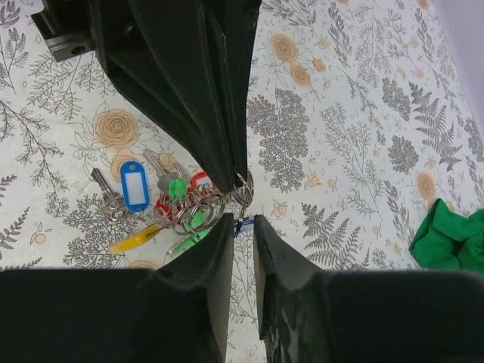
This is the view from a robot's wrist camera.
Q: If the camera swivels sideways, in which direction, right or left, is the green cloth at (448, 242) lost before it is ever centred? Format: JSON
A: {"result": "left"}
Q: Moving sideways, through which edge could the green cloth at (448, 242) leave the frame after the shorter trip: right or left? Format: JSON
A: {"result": "right"}
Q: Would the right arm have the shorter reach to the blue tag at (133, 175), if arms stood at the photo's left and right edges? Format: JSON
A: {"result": "no"}
